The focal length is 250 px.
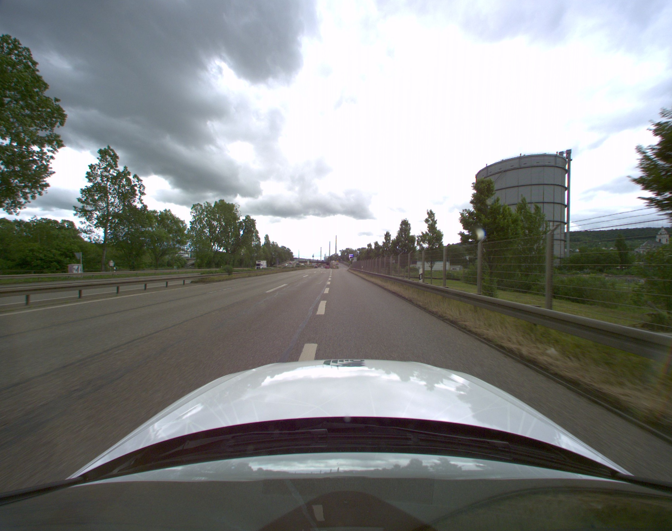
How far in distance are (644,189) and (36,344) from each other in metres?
12.3

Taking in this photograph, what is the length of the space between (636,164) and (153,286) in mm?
24650

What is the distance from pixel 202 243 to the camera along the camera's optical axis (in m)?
68.5

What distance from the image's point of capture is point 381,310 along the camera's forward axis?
27.0ft

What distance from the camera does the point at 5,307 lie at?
9.67m

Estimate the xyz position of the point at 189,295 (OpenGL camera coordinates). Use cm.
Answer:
(-809, -167, -1342)

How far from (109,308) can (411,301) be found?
11407mm

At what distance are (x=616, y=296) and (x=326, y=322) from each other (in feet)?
98.0

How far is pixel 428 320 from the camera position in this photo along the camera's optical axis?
6728mm

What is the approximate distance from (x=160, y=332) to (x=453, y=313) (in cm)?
731

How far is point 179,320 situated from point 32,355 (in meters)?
2.92

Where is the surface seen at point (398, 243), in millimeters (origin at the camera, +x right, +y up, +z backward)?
(6446, 2206, -27851)

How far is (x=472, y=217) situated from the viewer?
12894 millimetres

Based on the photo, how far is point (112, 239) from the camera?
40221 mm

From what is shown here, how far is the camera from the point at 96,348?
4.67 metres

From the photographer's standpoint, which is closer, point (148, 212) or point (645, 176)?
point (645, 176)

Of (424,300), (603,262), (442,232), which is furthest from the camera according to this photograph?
(442,232)

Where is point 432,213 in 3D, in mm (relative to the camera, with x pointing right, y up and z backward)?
(7333, 3967, -20052)

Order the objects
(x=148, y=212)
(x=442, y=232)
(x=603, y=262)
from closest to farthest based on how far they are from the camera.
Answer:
(x=603, y=262) → (x=442, y=232) → (x=148, y=212)

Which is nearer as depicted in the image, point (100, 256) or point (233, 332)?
point (233, 332)

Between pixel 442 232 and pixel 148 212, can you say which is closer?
pixel 442 232

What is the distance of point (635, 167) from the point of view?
4.88 m

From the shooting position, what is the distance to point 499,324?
17.3ft
